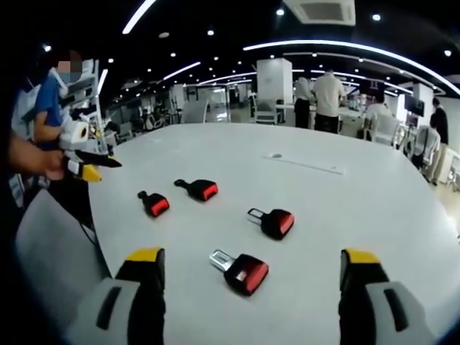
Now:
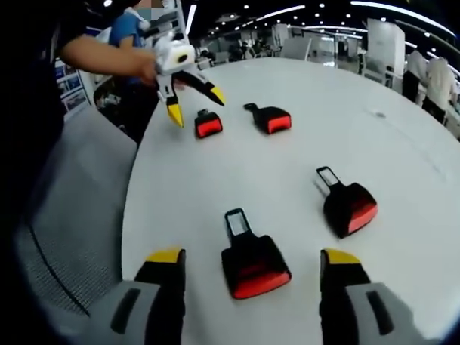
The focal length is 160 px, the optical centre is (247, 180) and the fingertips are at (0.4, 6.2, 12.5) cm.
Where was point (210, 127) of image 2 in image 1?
[160, 206]
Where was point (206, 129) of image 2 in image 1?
[158, 208]
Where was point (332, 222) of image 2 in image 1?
[270, 234]
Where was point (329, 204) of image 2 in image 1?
[264, 226]
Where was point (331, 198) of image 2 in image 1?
[264, 223]
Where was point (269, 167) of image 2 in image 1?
[216, 222]
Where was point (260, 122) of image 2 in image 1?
[194, 193]
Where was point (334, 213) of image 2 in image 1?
[270, 229]
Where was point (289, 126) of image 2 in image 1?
[217, 190]
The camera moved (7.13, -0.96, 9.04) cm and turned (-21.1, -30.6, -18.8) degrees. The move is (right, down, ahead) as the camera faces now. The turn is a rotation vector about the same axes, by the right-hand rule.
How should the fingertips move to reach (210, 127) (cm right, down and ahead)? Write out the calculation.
Same point in image 1: (160, 206)
Lens distortion: too large to triangulate
Estimated depth ≈ 27.5 cm
Right of the camera ≈ -6.7 cm
Down from the camera ≈ -9.8 cm
From the fingertips = (right, down, depth) − fingertips = (-6.7, -9.8, 27.5) − (0.4, 6.2, 12.5) = (-7.1, -16.0, 15.0) cm
If I closed now, would that point be between the fingertips? no
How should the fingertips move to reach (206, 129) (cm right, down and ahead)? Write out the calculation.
Same point in image 1: (158, 208)
Lens distortion: too large to triangulate
Estimated depth ≈ 27.5 cm
Right of the camera ≈ -7.4 cm
Down from the camera ≈ -9.4 cm
From the fingertips = (right, down, depth) − fingertips = (-7.4, -9.4, 27.5) − (0.4, 6.2, 12.5) = (-7.8, -15.6, 15.0) cm
If I closed now, would that point be between the fingertips? no
